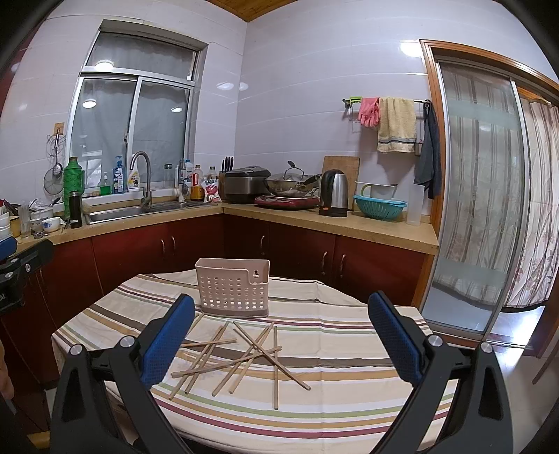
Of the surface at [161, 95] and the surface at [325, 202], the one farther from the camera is the surface at [161, 95].
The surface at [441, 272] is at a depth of 1.2 metres.
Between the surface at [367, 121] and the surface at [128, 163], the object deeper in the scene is the surface at [128, 163].
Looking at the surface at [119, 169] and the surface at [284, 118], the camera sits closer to the surface at [119, 169].
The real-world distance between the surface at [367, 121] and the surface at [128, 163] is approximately 1.7 metres.
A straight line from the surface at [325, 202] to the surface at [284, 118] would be 0.9 metres long.
